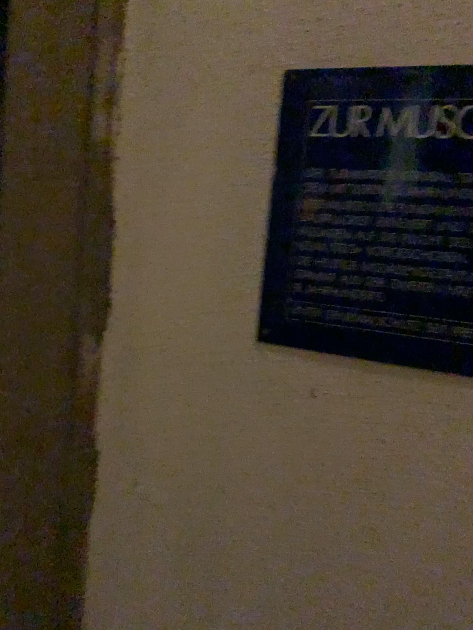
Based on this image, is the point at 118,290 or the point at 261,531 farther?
the point at 118,290

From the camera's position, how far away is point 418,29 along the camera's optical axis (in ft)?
1.60

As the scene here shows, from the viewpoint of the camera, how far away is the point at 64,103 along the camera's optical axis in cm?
67

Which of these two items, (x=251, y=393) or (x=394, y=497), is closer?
(x=394, y=497)

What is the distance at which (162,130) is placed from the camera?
1.95 ft

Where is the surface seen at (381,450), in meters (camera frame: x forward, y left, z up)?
(0.53, -0.15, -0.14)

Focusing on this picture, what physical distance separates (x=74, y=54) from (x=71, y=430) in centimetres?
48

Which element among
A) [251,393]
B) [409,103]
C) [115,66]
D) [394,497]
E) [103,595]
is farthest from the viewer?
[103,595]

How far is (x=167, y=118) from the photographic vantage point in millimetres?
588

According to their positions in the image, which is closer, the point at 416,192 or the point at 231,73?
the point at 416,192

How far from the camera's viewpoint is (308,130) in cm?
53

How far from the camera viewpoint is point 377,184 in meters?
0.51

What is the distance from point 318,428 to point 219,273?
196mm

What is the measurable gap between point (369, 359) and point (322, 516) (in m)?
0.18

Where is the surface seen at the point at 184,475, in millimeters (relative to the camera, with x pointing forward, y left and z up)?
(612, 59, -194)

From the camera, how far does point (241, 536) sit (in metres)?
0.59

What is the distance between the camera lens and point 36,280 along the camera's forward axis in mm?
703

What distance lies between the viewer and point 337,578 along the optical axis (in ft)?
1.81

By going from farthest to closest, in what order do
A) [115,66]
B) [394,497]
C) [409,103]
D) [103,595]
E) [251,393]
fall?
[103,595], [115,66], [251,393], [394,497], [409,103]

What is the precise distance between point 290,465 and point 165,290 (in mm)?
238

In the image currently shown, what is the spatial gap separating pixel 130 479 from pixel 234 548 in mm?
149

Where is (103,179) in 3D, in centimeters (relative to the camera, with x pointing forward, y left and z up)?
(62, 16, 15)

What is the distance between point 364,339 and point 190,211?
0.23 m
